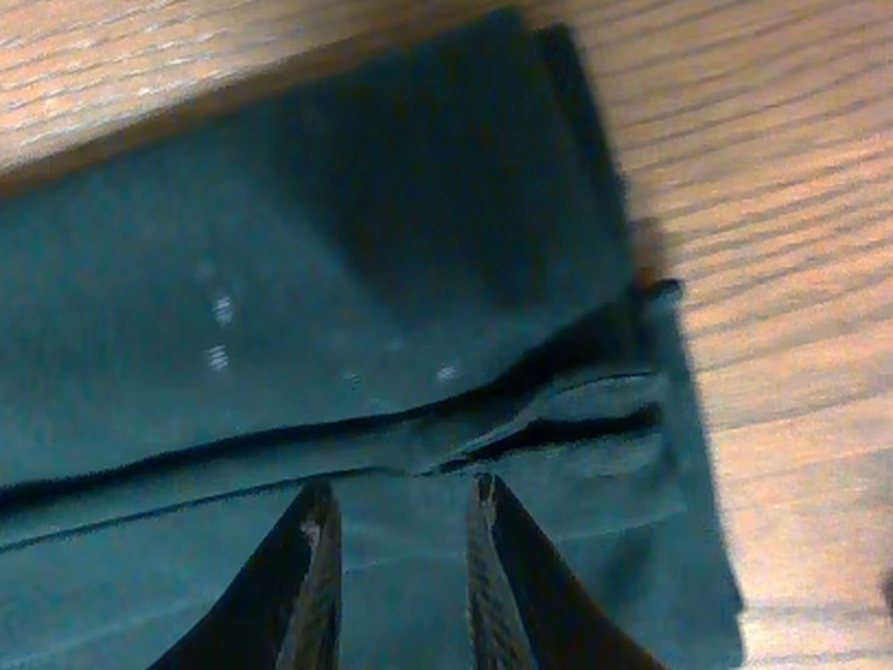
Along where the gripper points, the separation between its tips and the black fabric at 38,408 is 6 cm.
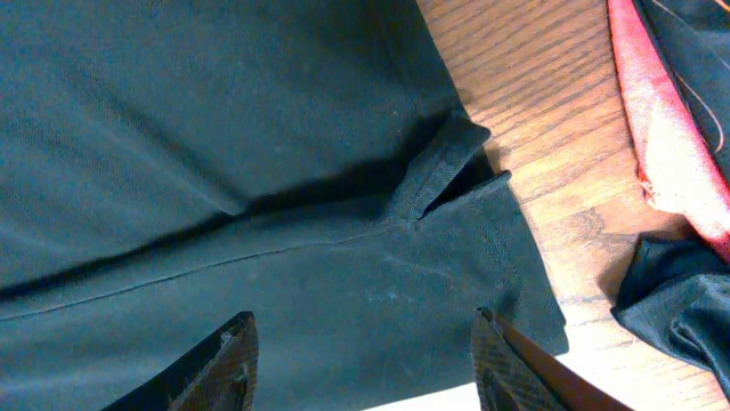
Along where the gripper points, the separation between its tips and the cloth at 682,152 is 8 cm.
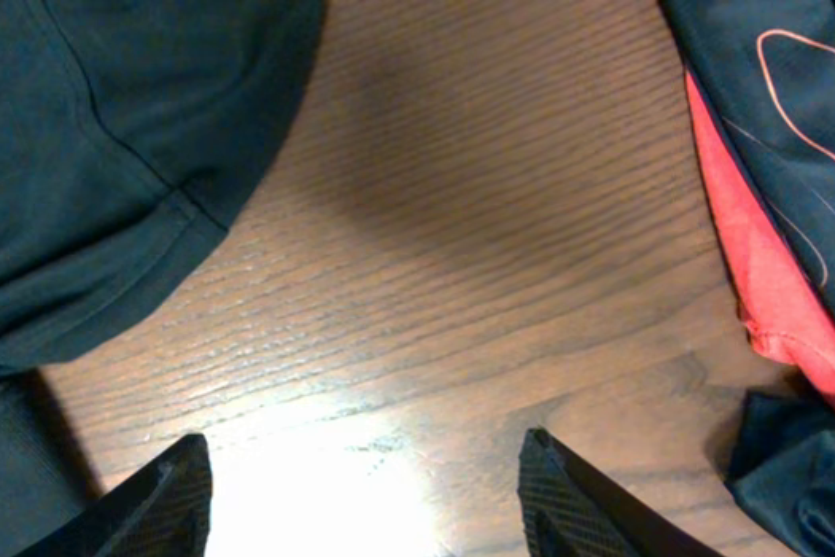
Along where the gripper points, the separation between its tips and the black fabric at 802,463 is 8 cm.
